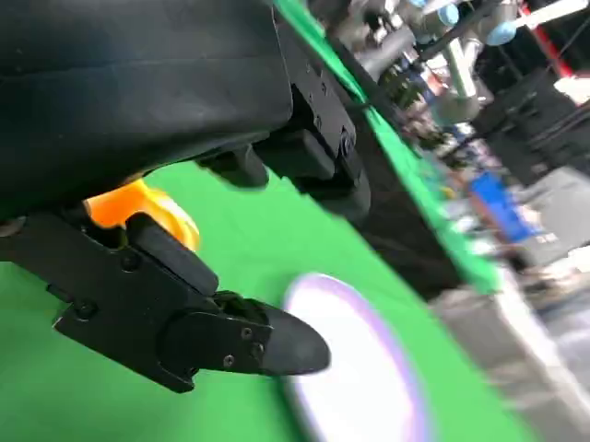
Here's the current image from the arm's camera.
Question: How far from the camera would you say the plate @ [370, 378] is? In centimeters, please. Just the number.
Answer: 34.4

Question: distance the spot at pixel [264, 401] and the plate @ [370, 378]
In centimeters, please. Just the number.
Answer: 14.1

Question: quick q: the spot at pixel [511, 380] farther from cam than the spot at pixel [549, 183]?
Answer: No

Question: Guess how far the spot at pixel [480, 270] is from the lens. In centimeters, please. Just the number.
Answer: 103.3

